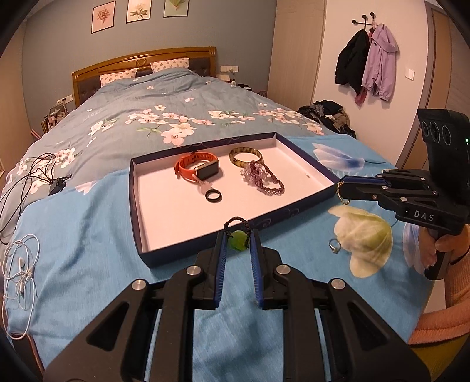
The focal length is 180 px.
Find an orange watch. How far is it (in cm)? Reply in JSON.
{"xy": [209, 169], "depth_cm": 27.3}
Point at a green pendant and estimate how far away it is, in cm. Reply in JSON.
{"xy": [237, 241], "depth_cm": 12.1}
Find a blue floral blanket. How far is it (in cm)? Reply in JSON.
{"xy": [88, 257], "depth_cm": 15.1}
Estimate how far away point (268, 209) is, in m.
0.244
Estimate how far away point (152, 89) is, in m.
1.253
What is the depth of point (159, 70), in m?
1.485
